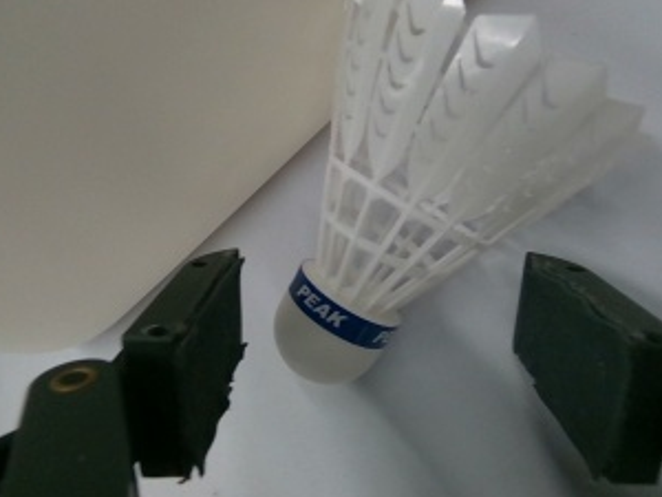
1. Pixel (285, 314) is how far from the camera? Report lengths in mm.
109 millimeters.
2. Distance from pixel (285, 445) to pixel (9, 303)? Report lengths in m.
0.074 meters.
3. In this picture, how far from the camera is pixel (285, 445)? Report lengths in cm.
12.1 centimeters.
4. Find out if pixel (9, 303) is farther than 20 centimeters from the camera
No.
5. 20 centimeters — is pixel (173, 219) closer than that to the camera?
Yes.
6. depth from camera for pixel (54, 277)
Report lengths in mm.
113 millimeters.
